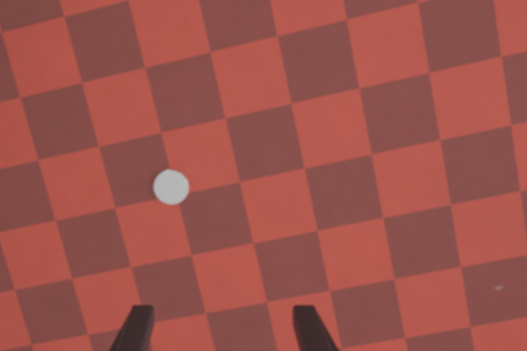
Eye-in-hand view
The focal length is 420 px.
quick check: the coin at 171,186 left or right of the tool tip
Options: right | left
left
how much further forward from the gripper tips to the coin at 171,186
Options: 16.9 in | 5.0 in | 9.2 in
5.0 in
